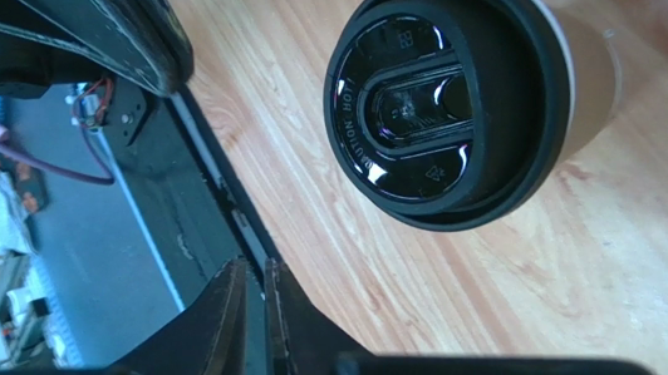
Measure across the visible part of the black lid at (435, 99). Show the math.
Actual size ≈ 8.1 cm
Edges: (325, 99), (569, 99)
Apparent size = 569 - 325 = 244 px
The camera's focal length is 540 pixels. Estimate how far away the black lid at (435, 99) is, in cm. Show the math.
Distance from the camera = focal length * actual size / apparent size = 540 * 8.1 / 244 = 17.9 cm
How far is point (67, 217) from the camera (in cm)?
72.6
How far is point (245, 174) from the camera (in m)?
0.428
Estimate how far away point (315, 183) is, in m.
0.371
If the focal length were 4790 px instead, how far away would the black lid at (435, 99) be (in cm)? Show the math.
Distance from the camera = focal length * actual size / apparent size = 4790 * 8.1 / 244 = 159.0 cm
